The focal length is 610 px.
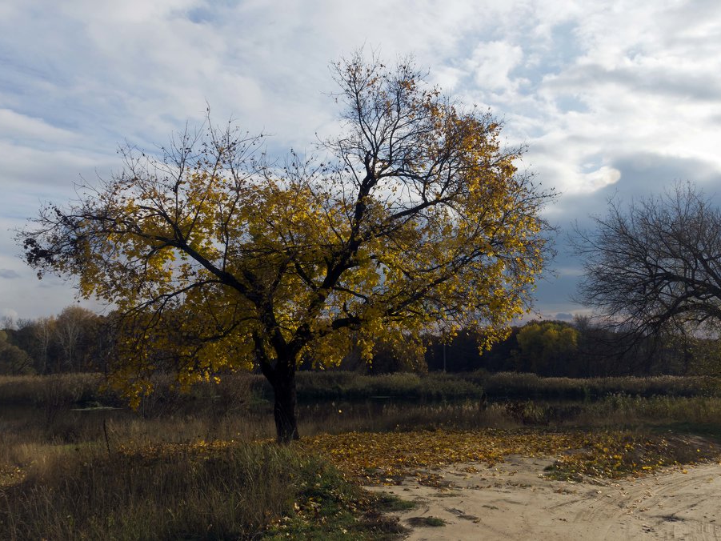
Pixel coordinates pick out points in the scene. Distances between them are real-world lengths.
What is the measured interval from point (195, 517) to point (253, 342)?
5.19 metres

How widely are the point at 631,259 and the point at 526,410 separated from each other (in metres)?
6.21

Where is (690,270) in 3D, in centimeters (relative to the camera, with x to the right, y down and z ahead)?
(998, -1, 1807)

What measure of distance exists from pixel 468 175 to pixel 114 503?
26.8 ft

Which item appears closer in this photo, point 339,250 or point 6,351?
point 339,250

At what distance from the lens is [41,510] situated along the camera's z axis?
7.44 meters

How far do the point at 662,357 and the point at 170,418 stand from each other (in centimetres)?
1622

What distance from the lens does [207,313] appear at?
11.4 m

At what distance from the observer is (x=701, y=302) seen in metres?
17.9

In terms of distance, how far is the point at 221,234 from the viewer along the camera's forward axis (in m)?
11.7

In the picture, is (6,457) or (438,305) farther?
(6,457)

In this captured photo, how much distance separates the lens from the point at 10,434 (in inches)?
703

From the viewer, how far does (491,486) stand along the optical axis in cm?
913

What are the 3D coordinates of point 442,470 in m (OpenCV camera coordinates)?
(1.37, 3.31, 10.02)

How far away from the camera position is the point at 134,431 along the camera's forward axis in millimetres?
13740

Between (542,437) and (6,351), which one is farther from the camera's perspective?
(6,351)

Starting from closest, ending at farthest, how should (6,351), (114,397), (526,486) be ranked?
(526,486) → (114,397) → (6,351)

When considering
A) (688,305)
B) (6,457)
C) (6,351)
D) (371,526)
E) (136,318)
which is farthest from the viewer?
(6,351)

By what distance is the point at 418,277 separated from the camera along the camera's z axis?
11.4 m

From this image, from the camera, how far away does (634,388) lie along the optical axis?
36.8 metres

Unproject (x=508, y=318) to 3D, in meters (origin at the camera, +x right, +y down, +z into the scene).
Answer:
(2.98, 0.97, 12.12)

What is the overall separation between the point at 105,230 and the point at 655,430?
13585mm

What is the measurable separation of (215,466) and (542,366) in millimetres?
53414
